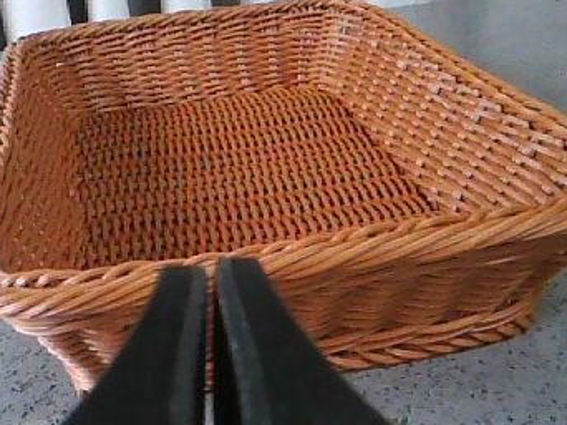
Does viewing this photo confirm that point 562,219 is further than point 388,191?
No

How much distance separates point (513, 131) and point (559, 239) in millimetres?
97

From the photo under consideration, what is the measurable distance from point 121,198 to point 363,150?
0.136m

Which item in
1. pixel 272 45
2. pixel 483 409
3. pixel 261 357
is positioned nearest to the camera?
pixel 261 357

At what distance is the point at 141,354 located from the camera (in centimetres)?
8.8

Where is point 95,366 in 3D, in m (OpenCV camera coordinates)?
(-0.061, 0.049, 0.269)

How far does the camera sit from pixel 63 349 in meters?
0.259

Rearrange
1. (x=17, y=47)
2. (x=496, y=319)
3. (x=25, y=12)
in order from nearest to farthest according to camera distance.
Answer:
(x=496, y=319), (x=17, y=47), (x=25, y=12)

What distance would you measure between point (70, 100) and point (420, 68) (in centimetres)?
22.3

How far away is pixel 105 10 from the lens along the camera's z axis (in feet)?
2.356

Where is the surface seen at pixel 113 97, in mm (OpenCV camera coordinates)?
(-112, -75, 525)

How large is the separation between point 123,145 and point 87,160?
2.5 cm

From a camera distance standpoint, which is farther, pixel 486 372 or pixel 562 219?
pixel 486 372

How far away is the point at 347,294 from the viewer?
0.892 ft

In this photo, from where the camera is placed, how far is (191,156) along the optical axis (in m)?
0.455

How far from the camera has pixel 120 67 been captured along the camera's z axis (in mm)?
521

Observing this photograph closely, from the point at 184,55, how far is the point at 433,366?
0.298m

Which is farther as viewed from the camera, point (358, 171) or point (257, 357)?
point (358, 171)

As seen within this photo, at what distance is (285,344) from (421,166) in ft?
1.095

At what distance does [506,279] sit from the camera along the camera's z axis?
29.1 cm

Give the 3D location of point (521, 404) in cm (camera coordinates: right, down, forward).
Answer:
(7.8, 6.2, 28.9)

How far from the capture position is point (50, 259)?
32.4cm

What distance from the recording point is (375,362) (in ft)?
0.999
